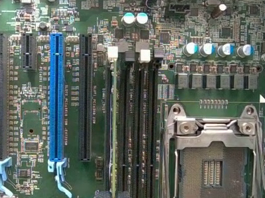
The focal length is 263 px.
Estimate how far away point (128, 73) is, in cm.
19.1
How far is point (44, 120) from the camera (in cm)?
19.4
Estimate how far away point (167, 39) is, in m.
0.194
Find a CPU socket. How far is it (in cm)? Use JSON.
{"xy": [216, 168], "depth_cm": 19.6}
